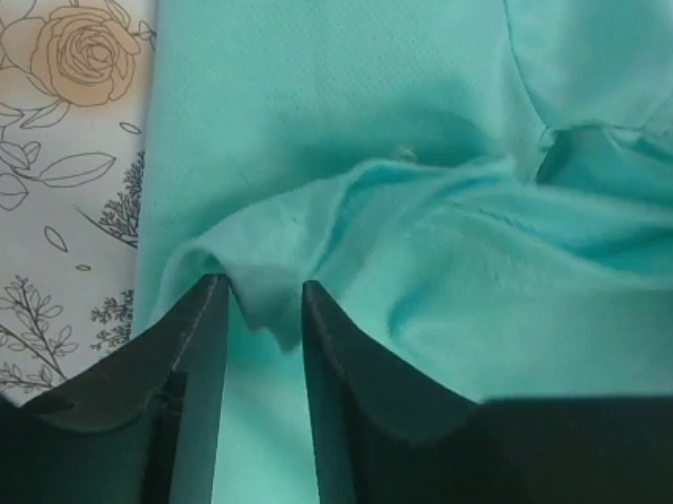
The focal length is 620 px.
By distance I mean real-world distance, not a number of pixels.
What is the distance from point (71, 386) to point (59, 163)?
0.099 m

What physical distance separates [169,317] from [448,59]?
0.353 ft

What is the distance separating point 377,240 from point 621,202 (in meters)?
0.078

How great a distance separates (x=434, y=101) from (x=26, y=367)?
13.9 centimetres

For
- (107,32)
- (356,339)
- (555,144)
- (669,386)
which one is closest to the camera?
(356,339)

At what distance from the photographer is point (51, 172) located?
0.159m

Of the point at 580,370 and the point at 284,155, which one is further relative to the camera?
the point at 580,370

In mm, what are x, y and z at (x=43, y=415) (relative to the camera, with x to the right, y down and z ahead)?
(-32, 18, 66)

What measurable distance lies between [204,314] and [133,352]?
0.023 meters

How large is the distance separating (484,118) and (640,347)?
0.094m

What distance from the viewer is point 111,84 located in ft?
0.523

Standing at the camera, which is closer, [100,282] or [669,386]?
[100,282]

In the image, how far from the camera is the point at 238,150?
169 millimetres

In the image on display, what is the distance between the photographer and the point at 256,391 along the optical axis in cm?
18.3

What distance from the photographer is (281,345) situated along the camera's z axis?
0.574 feet

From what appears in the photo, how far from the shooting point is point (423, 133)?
0.179 meters

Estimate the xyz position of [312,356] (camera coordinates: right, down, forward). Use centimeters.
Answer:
(-0.5, 2.0, 11.9)

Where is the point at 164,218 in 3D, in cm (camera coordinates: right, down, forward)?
(-4.8, -0.9, 16.7)

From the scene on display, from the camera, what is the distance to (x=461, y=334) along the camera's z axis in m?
0.192

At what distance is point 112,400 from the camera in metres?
0.073

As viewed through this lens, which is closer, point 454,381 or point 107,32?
point 107,32

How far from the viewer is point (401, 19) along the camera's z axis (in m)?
0.167

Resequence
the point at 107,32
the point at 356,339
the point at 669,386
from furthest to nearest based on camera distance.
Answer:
the point at 669,386 > the point at 107,32 > the point at 356,339
